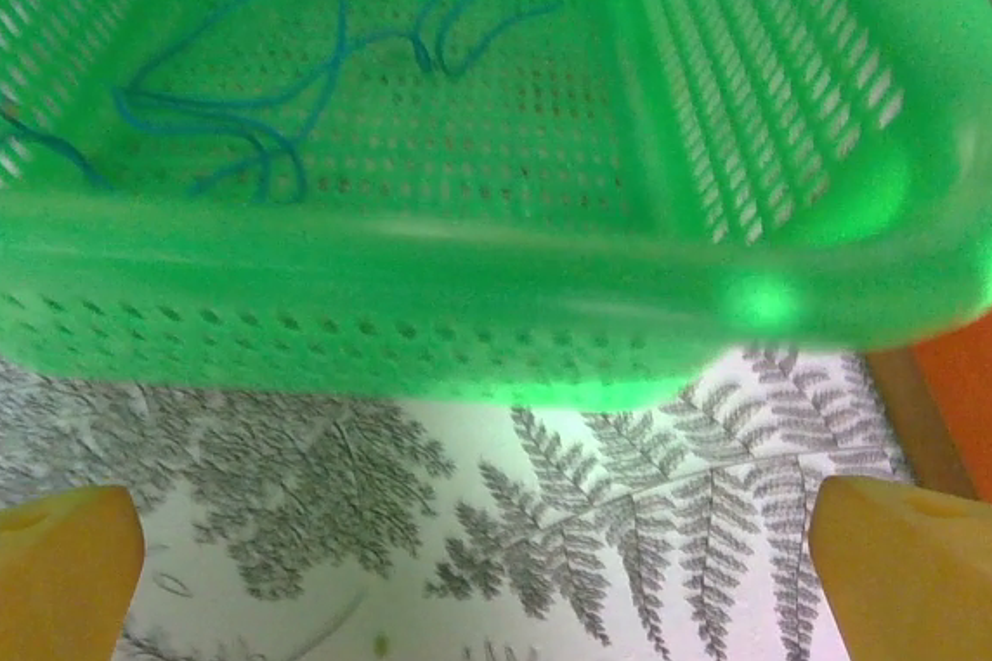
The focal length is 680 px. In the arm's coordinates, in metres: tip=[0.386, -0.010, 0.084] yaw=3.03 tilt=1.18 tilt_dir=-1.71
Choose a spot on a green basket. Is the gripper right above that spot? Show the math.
Green basket: at (753, 132)
Where the gripper would land: (453, 642)
Error right in the picture ≈ 0.082 m
Error up in the picture ≈ 0.118 m
Picture right, in the arm's axes = (cos(yaw), sin(yaw)) = (cos(3.03), sin(3.03)) = (-0.994, 0.111)
Picture up, in the arm's axes = (-sin(yaw), cos(yaw)) = (-0.111, -0.994)
Move = error right · picture right + error up · picture up = 0.082 · (-0.994, 0.111) + 0.118 · (-0.111, -0.994) = (-0.095, -0.108) m
New position = tip + move = (0.386, -0.010) + (-0.095, -0.108) = (0.291, -0.118) m
Distance to move = √((-0.095)² + (-0.108)²) = 0.144 m
Lined up (within 0.02 m)? 0.144 ≥ 0.02, so no
